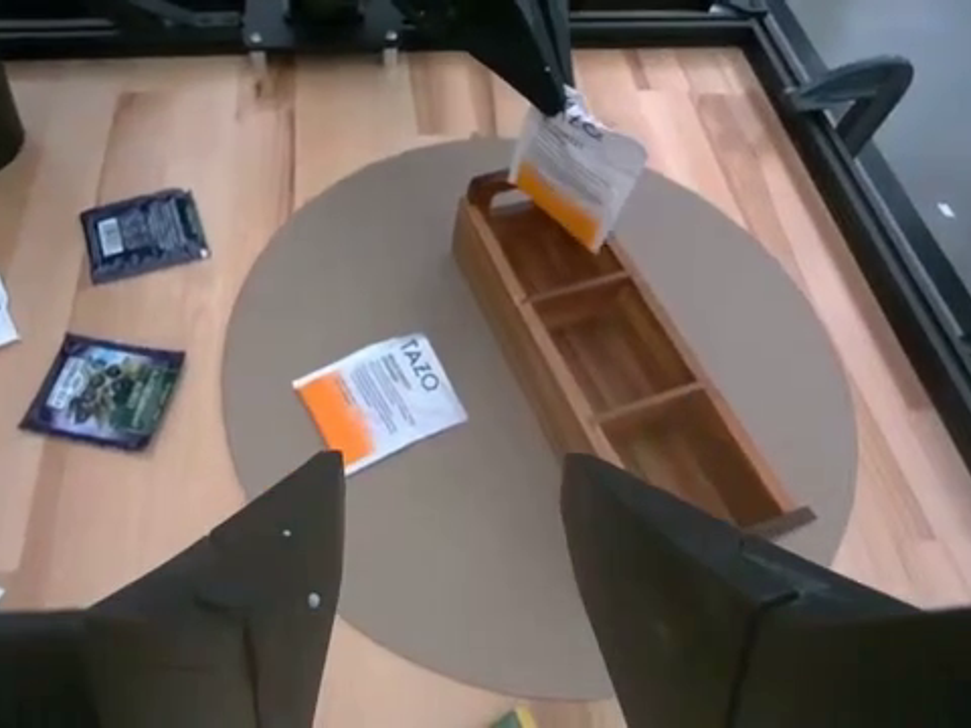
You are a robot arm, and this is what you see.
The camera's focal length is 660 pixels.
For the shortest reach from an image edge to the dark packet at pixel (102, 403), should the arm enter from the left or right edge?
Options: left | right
left
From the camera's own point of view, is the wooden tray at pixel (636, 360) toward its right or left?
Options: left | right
right
